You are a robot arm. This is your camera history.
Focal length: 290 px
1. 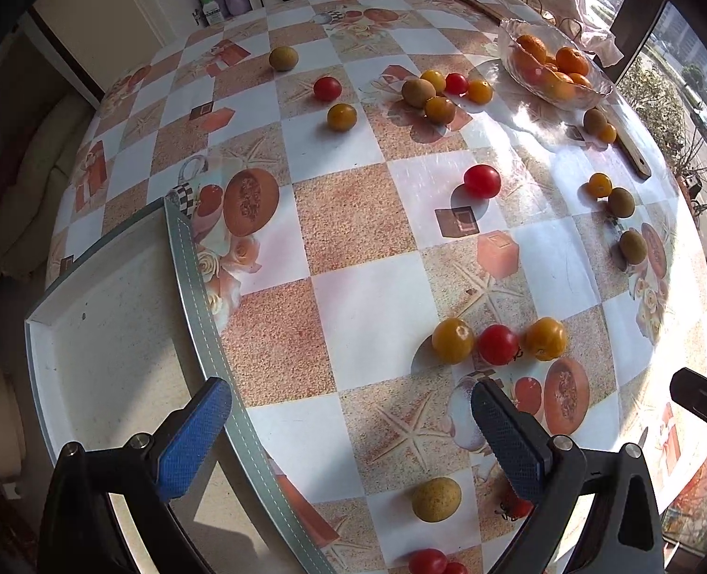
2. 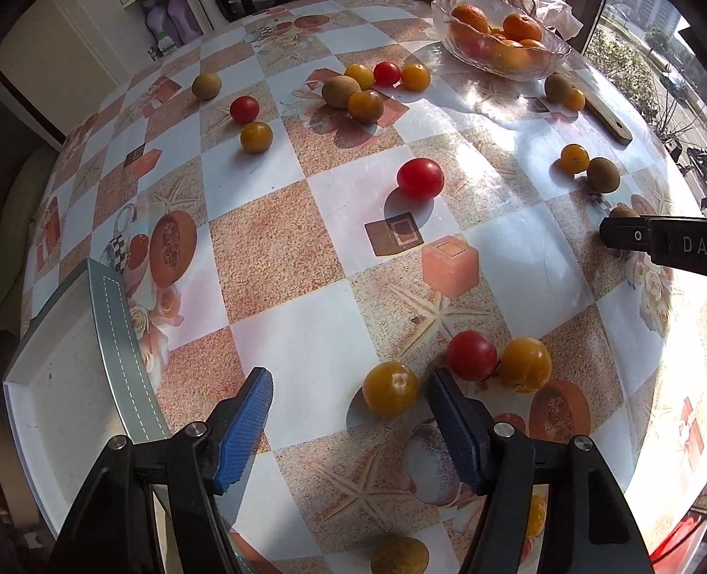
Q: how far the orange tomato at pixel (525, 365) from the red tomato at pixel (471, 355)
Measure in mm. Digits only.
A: 24
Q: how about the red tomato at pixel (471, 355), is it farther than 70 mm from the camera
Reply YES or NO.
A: YES.
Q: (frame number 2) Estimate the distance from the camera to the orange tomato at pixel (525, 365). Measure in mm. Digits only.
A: 101
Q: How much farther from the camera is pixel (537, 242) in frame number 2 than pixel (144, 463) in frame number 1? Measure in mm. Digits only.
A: 85
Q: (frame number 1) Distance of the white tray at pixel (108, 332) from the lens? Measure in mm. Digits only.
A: 161
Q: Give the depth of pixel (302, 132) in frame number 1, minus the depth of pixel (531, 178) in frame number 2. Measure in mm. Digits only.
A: 45
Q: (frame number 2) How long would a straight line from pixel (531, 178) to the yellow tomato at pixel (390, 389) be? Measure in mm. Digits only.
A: 150
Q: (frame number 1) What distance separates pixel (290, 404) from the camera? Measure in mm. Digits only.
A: 150
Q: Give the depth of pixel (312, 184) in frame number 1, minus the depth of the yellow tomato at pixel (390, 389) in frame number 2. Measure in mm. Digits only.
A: 73
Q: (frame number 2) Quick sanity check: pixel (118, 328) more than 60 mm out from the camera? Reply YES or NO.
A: YES.
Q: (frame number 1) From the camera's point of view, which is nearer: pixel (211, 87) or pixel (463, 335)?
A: pixel (463, 335)
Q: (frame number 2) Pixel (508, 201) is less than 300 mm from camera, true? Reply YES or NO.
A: YES.
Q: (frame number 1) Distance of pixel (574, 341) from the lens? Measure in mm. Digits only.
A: 146
